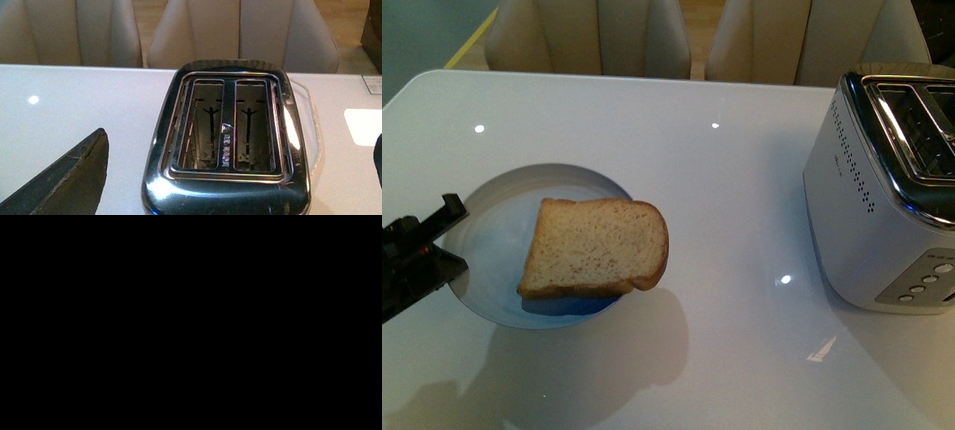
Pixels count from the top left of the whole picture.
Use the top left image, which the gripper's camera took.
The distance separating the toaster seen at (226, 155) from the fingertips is 9 inches.
